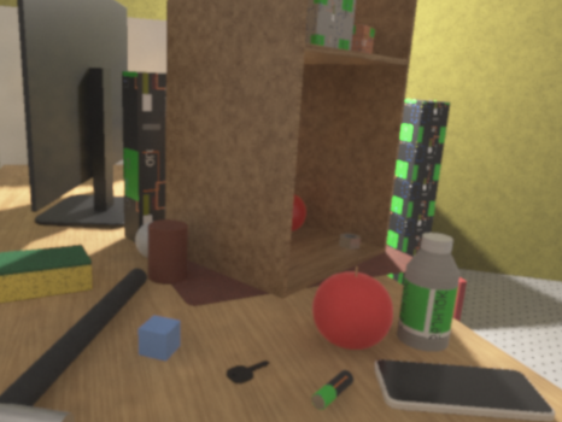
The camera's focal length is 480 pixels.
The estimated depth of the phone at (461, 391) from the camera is 443 millimetres.
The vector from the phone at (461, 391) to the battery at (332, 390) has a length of 119 millimetres.
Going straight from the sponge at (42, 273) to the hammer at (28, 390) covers 224 millimetres.
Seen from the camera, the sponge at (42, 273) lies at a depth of 564 millimetres.
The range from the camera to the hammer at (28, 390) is 369 millimetres.
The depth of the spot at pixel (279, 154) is 588 millimetres.
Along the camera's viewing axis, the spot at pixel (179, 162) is 708 millimetres out.
